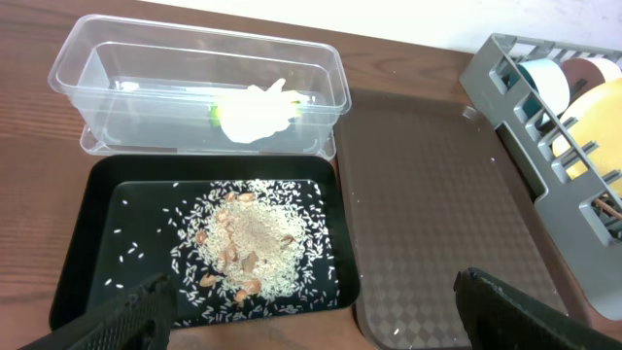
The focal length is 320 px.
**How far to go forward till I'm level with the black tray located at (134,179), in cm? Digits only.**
26.0

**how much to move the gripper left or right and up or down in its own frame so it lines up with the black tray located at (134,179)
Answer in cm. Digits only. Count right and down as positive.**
[-21.1, 9.5]

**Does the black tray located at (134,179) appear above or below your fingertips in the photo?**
above

